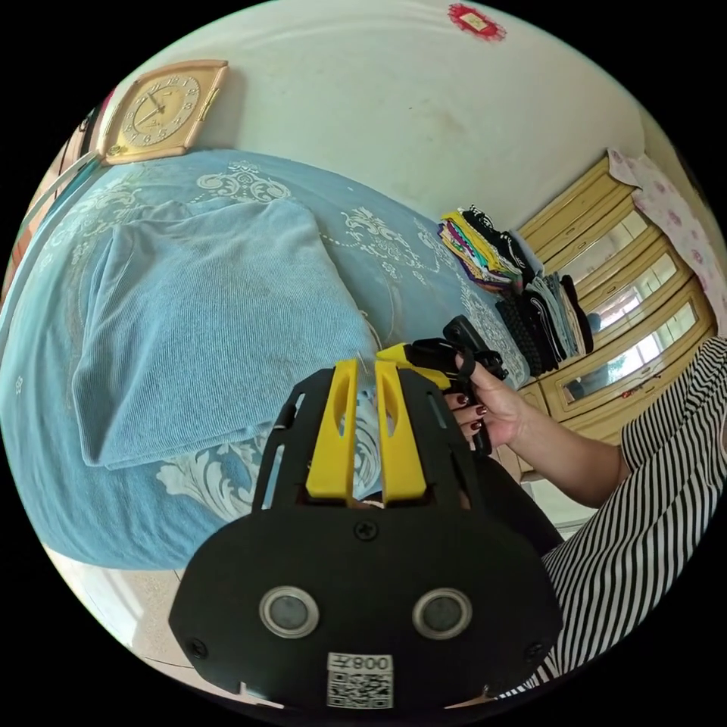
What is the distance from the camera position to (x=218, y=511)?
0.143 m

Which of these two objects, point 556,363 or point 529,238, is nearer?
point 556,363

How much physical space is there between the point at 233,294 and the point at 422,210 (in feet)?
4.078

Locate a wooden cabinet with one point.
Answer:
(644, 303)

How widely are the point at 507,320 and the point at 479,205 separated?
828 mm

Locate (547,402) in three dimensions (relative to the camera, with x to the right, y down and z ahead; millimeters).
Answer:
(1406, 247, 1286)

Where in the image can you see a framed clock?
(163,111)

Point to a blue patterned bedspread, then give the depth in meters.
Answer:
[394, 250], 0.567 meters

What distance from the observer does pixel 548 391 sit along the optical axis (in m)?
1.286

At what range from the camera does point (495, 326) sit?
2.500 feet

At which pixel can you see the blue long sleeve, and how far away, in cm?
(204,318), 15.2 cm

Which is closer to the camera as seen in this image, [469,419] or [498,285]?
[469,419]

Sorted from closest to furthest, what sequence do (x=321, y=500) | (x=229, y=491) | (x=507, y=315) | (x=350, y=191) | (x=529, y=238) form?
(x=321, y=500) < (x=229, y=491) < (x=350, y=191) < (x=507, y=315) < (x=529, y=238)

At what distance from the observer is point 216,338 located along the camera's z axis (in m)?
0.156

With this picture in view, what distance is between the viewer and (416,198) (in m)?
0.901

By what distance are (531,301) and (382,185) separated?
0.887m

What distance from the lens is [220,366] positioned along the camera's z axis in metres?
0.154

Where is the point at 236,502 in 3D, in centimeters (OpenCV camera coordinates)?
(-12.2, 12.4, 15.6)

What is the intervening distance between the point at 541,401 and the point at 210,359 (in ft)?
6.296

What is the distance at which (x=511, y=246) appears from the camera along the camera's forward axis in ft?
2.354

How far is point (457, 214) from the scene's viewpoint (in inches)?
32.05
